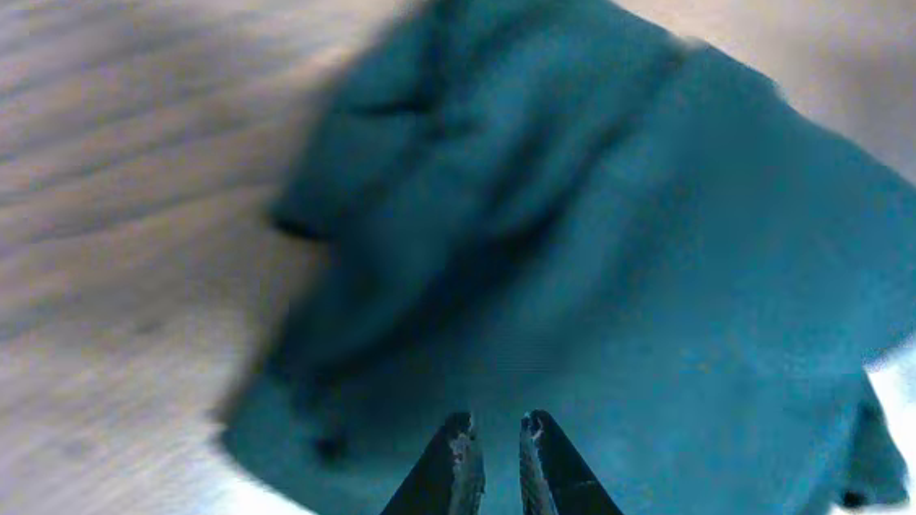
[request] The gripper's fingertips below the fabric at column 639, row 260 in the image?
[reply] Yes.
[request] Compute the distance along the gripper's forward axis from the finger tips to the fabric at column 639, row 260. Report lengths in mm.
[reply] 90 mm.
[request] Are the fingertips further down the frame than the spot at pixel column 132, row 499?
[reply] No.
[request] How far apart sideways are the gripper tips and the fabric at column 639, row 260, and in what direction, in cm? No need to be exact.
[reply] Right by 5 cm.
